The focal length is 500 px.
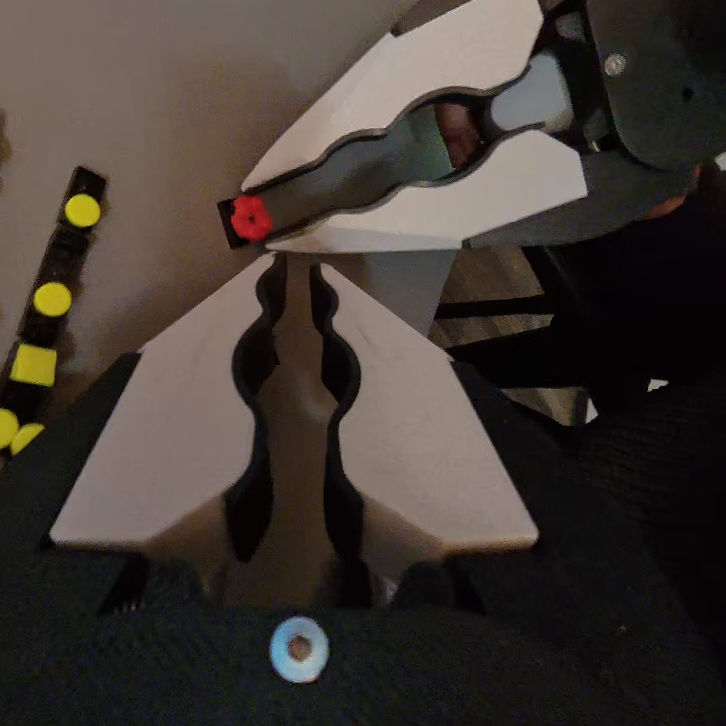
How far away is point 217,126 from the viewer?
0.509ft

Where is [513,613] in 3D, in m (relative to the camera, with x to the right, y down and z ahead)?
(0.016, 0.028, 0.063)

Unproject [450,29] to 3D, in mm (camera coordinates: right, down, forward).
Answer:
(24, -98, 138)

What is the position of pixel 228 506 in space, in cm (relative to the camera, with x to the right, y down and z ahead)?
(-1.9, 1.9, 6.9)

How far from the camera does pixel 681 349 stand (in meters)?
0.344

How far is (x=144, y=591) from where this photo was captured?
0.205ft

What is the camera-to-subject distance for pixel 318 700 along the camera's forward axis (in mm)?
50

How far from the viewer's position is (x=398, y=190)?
0.501 feet

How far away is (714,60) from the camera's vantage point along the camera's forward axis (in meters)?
0.145

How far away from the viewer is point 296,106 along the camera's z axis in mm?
183

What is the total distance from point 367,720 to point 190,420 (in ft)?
0.158

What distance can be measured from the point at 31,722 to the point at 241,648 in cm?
1.9

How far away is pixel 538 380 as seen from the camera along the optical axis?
41.3cm

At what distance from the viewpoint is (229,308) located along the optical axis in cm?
10.6

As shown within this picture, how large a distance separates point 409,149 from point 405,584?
228 millimetres
